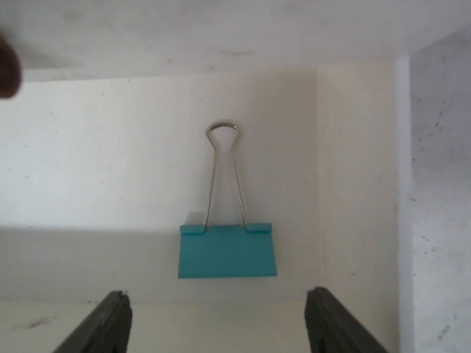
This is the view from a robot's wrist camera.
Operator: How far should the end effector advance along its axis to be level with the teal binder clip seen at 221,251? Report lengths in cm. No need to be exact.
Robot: 4 cm
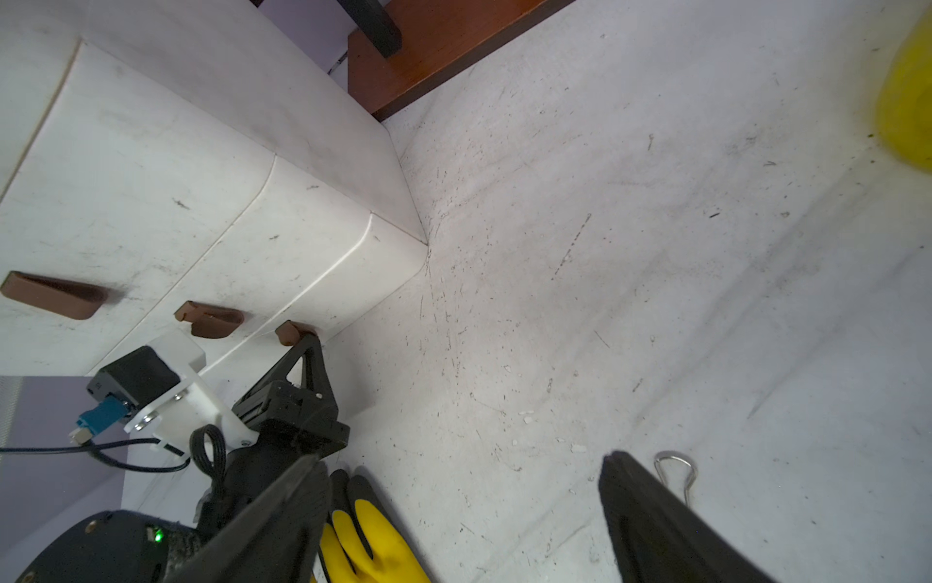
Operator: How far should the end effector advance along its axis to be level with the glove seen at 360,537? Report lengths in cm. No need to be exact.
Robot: 9 cm
